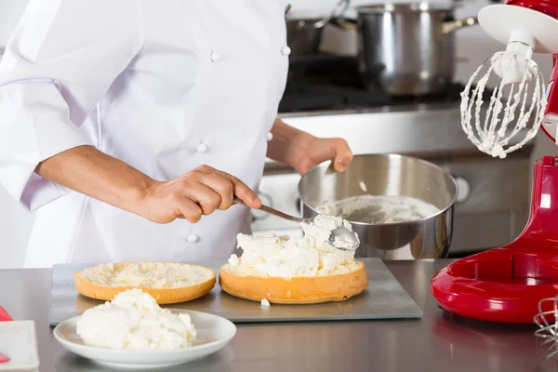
Question: How long is the white plate located at (152, 358) please?
Answer: 0.19 m

Question: How long is the metal tray please?
Answer: 0.46 m

Question: How long is the stainless steel mixing bowl please?
Answer: 0.25 m

Question: Roughly how far is the metal tray located at (252, 312) from the stainless steel mixing bowl located at (388, 184) in the actual scene?
Answer: 0.58 m

Question: Looking at this photo, what's the depth of the metal tray?
Answer: 1.64 m

